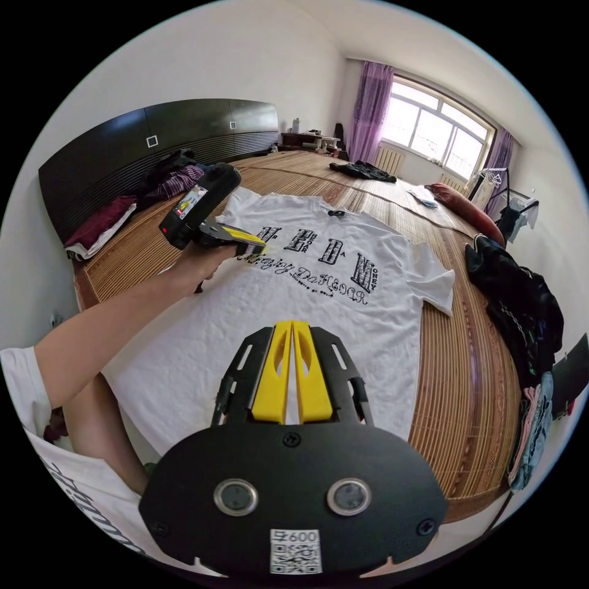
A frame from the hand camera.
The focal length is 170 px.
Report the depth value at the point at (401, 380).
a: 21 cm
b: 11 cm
a
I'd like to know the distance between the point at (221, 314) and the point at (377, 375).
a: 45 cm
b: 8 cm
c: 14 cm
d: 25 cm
d
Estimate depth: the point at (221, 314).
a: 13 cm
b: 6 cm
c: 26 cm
c
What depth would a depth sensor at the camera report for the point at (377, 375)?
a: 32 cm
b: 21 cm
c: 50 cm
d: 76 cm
b
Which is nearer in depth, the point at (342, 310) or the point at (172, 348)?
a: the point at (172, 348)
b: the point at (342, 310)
a
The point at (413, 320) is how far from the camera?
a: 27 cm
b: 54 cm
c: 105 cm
a
